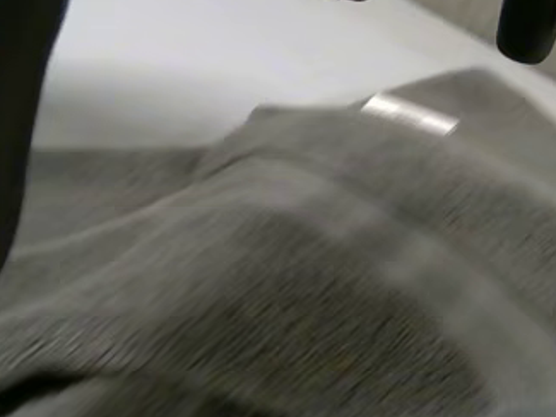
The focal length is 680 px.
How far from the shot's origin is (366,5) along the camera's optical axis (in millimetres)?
765

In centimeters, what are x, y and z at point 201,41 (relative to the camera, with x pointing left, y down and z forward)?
(6.8, -14.9, 61.4)

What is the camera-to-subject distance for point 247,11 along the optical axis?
68.5 centimetres

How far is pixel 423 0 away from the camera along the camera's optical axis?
31.50 inches

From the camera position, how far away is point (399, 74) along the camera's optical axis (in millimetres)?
654

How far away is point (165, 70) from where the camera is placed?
0.562 meters

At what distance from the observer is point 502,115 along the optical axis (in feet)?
1.263

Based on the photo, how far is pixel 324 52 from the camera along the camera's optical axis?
654 mm

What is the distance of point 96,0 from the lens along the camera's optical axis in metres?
0.623

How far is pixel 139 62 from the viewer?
56.2 centimetres
